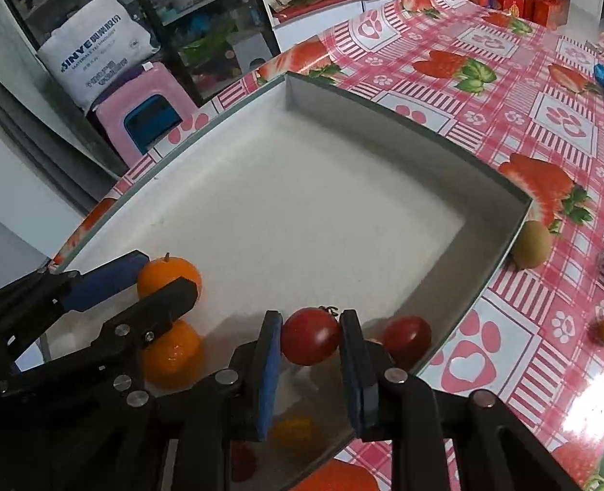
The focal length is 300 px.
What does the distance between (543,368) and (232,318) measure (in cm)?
18.0

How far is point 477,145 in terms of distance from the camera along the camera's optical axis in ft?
0.615

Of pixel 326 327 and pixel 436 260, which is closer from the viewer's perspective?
pixel 326 327

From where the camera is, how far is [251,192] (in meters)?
0.206

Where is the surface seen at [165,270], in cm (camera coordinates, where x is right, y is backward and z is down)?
(-7.5, -14.9, 1.4)

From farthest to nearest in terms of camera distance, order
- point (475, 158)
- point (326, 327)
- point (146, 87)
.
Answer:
point (146, 87), point (475, 158), point (326, 327)

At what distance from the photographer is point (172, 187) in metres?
0.220

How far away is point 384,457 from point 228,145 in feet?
0.797

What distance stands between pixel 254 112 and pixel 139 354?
0.204 m

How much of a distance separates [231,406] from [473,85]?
30.9cm

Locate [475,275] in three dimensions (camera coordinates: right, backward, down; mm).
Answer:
(95, -142, 16)

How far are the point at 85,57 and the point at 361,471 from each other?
3.504 ft

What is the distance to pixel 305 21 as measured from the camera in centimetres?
116.5

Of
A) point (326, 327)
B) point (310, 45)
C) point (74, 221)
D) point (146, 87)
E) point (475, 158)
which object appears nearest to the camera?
point (326, 327)

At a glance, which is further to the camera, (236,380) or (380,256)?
(380,256)

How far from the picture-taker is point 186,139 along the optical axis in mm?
205

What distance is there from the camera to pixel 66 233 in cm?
93.2

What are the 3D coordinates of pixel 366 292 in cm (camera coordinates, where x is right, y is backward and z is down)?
(3.5, -15.4, 2.5)

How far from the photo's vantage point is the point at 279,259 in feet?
0.577

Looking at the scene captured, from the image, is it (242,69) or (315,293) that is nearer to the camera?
(315,293)

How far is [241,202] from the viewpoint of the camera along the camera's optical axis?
204 mm

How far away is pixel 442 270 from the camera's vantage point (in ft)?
0.490

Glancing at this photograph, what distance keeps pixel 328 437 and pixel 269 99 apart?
0.243 meters
